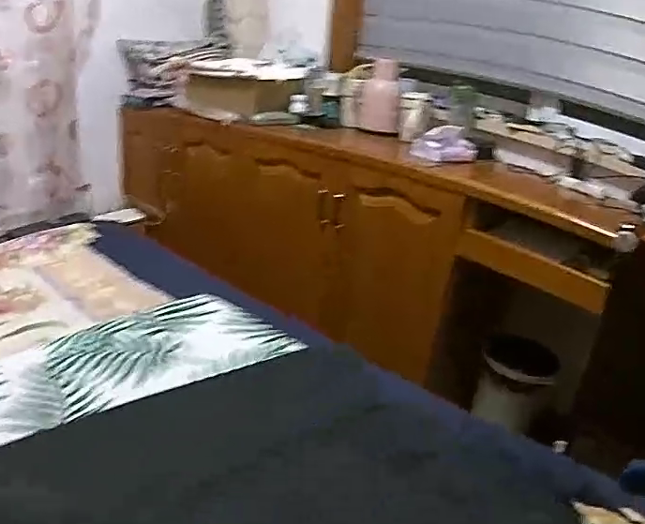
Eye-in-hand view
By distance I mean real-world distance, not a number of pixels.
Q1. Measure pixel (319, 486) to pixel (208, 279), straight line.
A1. 0.94 meters

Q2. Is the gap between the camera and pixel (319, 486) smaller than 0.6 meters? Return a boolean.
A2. true

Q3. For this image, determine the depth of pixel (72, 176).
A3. 2.02 meters

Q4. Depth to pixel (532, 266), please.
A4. 1.24 meters

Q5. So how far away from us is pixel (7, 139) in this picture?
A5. 1.79 meters

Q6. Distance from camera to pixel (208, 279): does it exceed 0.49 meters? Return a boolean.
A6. true

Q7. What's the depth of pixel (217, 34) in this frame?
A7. 2.17 meters

